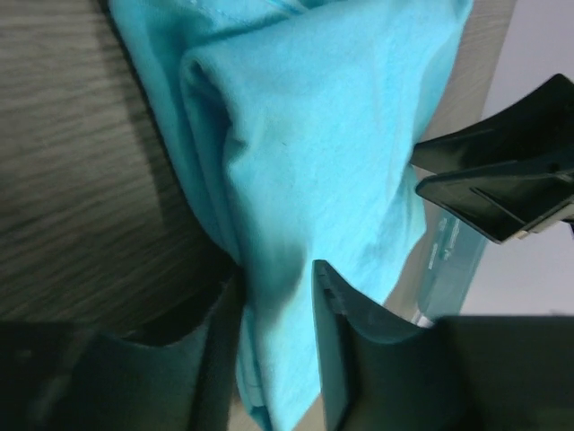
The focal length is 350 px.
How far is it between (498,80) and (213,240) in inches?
27.10

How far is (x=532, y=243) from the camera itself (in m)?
0.716

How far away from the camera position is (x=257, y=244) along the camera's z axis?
0.123 metres

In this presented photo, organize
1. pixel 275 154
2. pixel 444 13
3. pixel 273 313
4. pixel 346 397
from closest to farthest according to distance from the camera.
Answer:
pixel 346 397
pixel 275 154
pixel 273 313
pixel 444 13

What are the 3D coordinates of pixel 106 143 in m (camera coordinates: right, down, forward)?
(-0.045, -0.019, 0.087)

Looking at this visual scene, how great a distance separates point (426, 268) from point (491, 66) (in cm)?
36.2

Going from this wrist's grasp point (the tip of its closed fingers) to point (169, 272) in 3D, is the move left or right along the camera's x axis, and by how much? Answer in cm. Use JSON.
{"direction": "left", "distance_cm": 3.7}

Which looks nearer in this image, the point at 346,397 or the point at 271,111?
the point at 346,397

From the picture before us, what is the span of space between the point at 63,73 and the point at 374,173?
0.521ft

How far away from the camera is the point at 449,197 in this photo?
24.5cm

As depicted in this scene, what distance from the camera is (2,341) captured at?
0.032 metres

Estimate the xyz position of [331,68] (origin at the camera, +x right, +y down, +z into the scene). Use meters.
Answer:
(0.016, -0.054, 0.127)

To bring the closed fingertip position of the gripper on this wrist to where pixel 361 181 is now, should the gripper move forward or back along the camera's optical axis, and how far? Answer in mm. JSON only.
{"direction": "forward", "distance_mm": 38}

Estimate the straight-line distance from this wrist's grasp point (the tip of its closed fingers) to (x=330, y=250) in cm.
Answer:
3.7

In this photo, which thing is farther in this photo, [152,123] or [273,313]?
[273,313]

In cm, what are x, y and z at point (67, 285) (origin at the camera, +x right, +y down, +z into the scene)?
(-5.7, 1.8, 9.1)

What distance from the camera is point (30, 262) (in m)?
0.081

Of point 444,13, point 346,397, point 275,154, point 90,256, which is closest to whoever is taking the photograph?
point 346,397

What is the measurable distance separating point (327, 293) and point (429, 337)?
0.066m

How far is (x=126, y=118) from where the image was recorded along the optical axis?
0.090 meters

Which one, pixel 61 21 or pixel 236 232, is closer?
pixel 61 21

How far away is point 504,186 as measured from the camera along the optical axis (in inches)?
9.29

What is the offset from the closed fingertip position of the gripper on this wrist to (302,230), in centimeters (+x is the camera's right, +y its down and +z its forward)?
(0.9, -1.3, -0.3)

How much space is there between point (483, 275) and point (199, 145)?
86.7 cm

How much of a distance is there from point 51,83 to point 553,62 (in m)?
0.733

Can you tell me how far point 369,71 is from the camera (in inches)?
6.02

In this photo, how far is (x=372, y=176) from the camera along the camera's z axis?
7.81 inches
